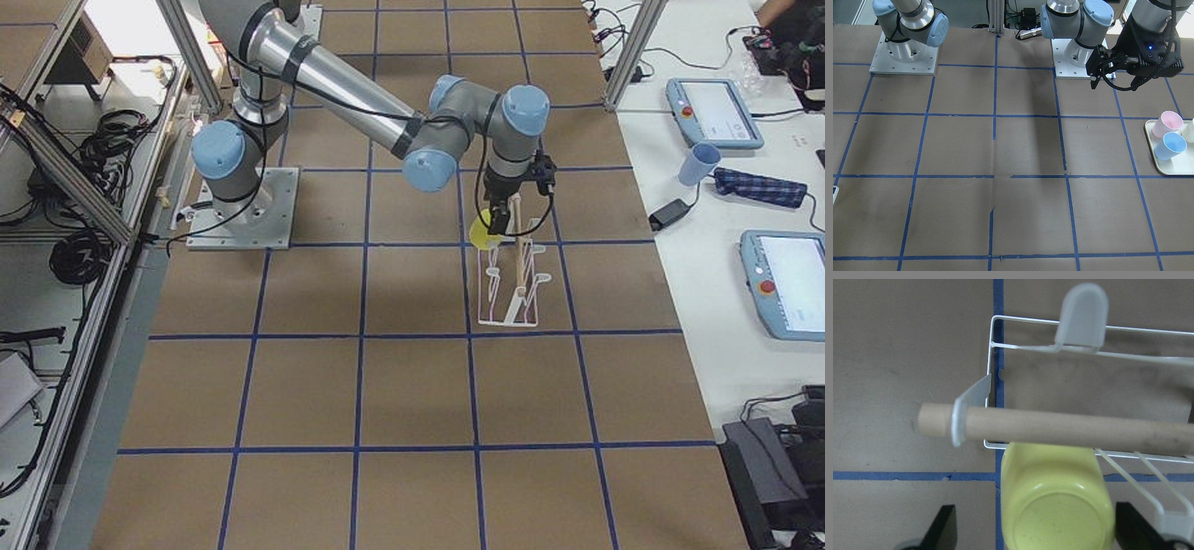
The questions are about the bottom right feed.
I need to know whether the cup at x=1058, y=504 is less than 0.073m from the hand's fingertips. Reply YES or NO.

YES

